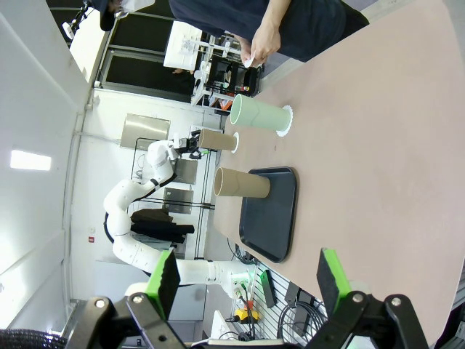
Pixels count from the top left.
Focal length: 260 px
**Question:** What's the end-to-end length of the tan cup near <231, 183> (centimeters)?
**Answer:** 16.8

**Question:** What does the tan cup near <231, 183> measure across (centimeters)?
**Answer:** 7.1

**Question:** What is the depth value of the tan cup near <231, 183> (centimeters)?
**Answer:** 74.2

